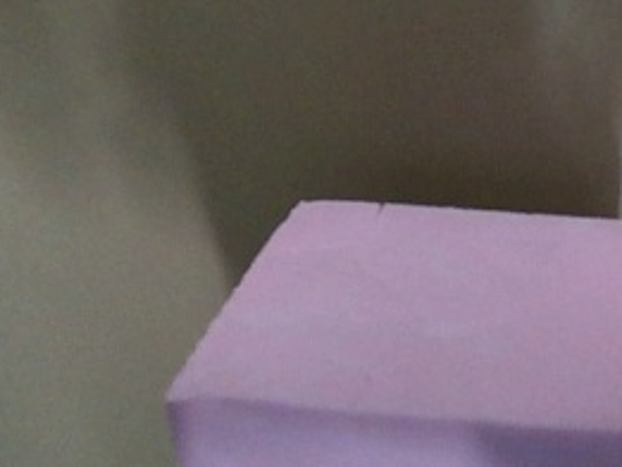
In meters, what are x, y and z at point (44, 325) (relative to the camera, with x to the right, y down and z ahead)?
(-0.057, 0.019, 0.221)

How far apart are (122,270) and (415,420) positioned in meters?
0.11

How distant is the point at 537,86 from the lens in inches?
6.46

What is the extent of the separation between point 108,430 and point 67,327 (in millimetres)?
27

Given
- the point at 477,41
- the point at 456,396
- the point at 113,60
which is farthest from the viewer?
the point at 113,60

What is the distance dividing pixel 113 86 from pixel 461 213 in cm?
7.5

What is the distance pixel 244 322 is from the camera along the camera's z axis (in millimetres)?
137

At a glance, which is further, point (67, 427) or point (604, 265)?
point (67, 427)

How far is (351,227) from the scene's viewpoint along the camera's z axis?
0.515 ft

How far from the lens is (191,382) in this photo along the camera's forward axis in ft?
0.41

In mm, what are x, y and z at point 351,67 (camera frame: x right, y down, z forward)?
(8, -31, 173)

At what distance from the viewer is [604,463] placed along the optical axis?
0.11 m

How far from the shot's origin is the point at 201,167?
0.19 m

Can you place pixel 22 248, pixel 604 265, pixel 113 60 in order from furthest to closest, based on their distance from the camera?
pixel 22 248 → pixel 113 60 → pixel 604 265

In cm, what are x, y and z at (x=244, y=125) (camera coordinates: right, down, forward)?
(-1.2, -2.1, 18.5)

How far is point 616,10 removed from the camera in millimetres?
154

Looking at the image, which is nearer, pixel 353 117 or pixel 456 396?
pixel 456 396

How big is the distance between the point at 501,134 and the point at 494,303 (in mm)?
46

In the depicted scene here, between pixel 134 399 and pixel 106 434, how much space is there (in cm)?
1.4

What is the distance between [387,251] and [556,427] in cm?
4.7

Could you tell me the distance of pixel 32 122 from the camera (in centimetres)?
19.8

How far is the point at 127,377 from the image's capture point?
22.1cm

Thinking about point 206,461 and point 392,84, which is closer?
point 206,461
